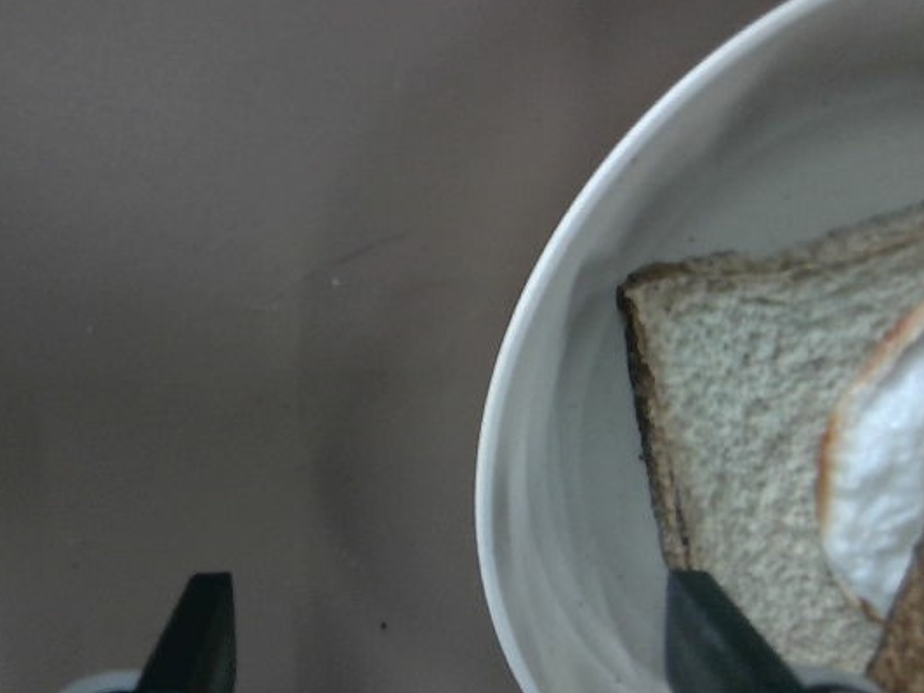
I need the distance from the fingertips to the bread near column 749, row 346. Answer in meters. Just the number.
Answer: 0.078
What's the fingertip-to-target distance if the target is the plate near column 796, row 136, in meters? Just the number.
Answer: 0.117
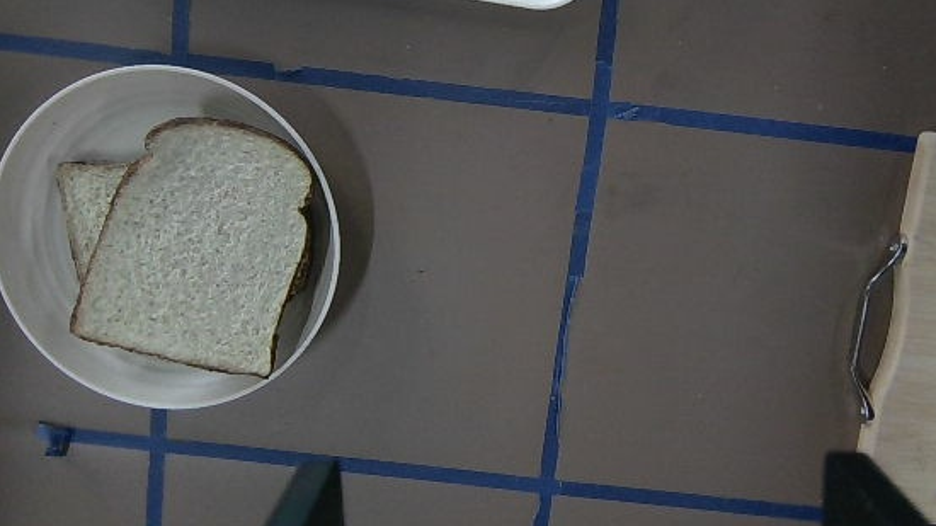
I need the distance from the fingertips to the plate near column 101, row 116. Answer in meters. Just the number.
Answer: 0.393
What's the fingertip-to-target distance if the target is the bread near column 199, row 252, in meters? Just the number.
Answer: 0.321
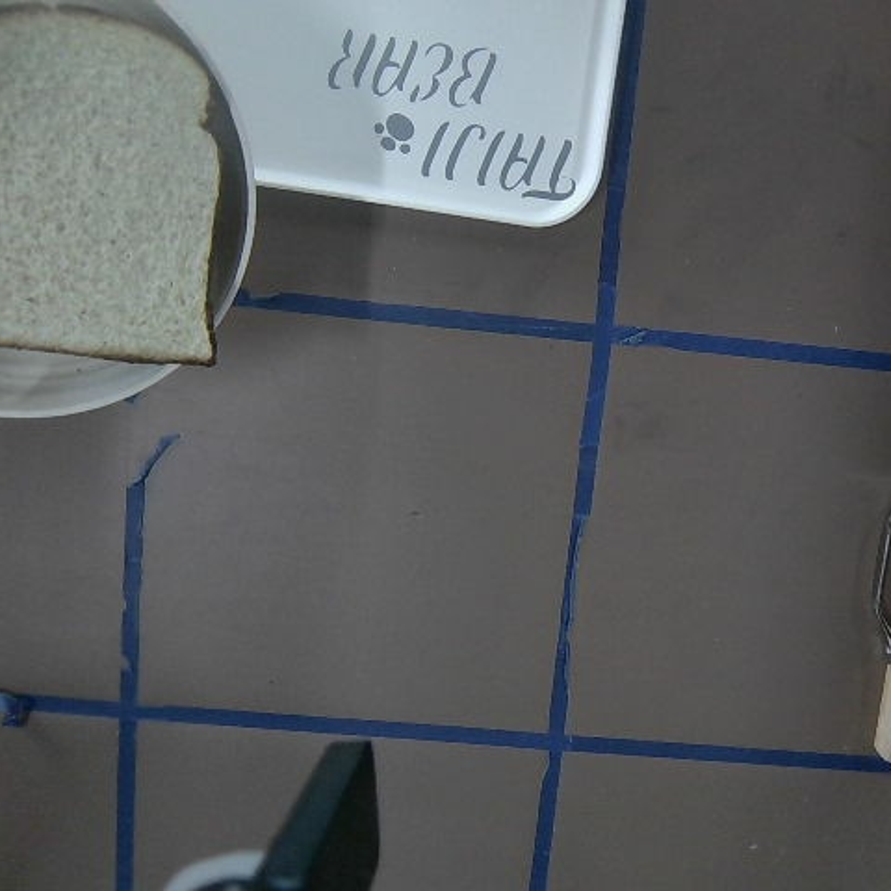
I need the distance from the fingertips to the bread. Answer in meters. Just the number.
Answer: 0.317
